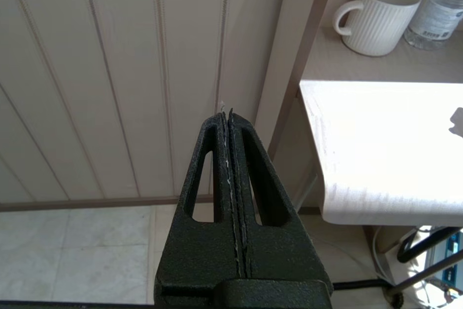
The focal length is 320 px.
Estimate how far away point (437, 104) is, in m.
0.469
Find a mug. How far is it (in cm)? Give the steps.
Pixel: (382, 8)
Edge pixels: (351, 1), (403, 31)
Apparent size = sqrt((403 - 351)**2 + (31 - 1)**2) = 60 px
True size ~ 9.7 cm
Distance from the camera = focal length * true size / apparent size = 320 * 9.7 / 60 = 51.7 cm
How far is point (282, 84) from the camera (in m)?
0.541
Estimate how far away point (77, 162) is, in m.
0.980
